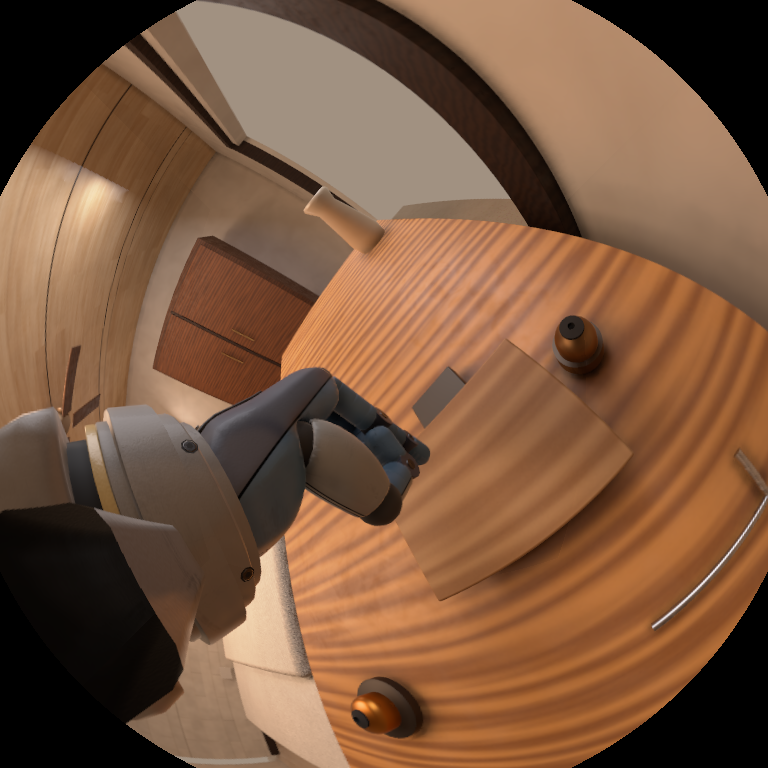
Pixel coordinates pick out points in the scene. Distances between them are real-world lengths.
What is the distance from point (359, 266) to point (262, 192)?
272.0 cm

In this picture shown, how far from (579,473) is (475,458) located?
0.070 meters

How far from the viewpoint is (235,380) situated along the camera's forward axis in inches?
102.64

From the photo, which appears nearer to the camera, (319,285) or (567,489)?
(567,489)

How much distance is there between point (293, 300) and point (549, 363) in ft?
8.328

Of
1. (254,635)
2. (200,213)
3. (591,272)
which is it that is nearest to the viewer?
(591,272)

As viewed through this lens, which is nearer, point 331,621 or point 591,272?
point 591,272

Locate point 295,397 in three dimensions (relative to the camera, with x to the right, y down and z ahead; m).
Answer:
(-0.031, 0.005, 0.087)

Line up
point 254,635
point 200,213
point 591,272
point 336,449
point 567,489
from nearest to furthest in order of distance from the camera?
1. point 336,449
2. point 567,489
3. point 591,272
4. point 254,635
5. point 200,213

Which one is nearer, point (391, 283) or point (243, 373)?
point (391, 283)

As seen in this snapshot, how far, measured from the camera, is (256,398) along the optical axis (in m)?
0.082

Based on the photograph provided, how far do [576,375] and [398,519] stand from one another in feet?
0.601

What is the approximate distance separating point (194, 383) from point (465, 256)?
313.8 centimetres

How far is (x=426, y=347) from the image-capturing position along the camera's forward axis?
323 mm

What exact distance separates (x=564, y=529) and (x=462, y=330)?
0.753 ft

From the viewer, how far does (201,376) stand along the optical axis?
2.426m

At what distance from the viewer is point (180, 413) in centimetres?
330.6

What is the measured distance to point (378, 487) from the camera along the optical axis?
0.084 m

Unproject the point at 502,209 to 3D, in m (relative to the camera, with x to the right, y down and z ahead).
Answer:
(1.034, -1.522, 1.720)

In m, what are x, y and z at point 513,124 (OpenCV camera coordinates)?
(0.182, -0.364, 0.194)

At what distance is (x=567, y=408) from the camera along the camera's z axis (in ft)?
0.414

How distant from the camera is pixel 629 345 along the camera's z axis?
5.23 inches

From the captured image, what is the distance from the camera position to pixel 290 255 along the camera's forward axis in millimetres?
2718
